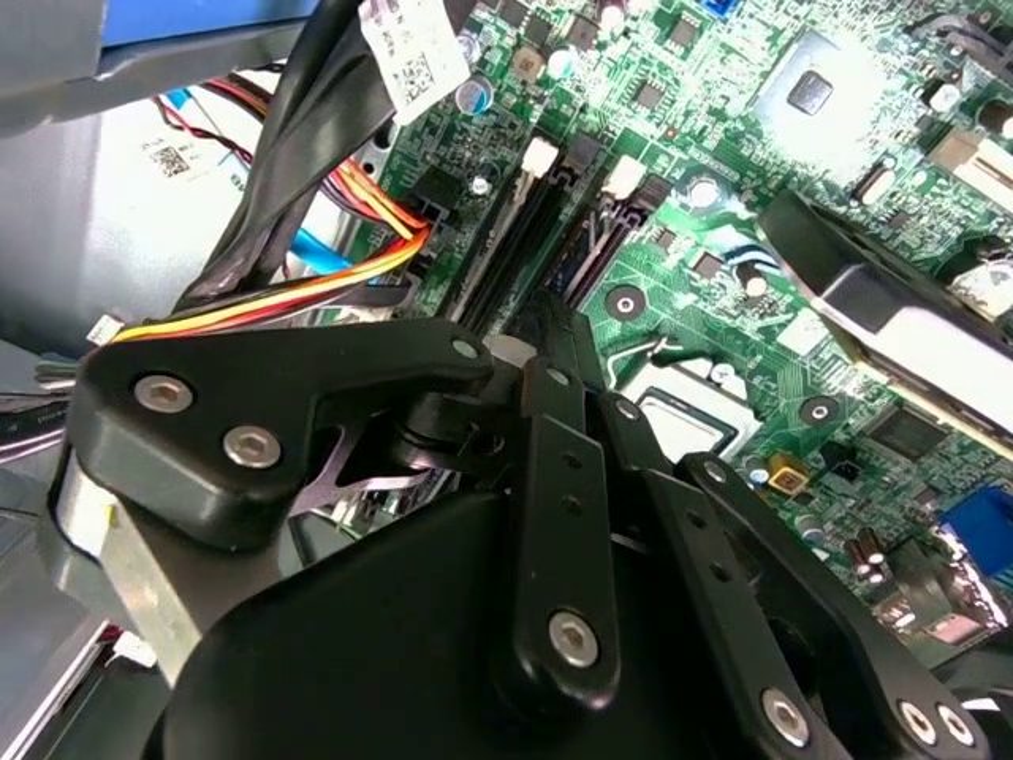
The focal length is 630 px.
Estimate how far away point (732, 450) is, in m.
0.208
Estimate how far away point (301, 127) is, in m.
0.109
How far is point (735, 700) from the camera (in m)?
0.066
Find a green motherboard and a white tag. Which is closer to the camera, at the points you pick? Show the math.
Green motherboard: at (694, 91), depth ≈ 15.5 cm
White tag: at (409, 35), depth ≈ 9.1 cm
Depths: 9.1 < 15.5
Closer: white tag
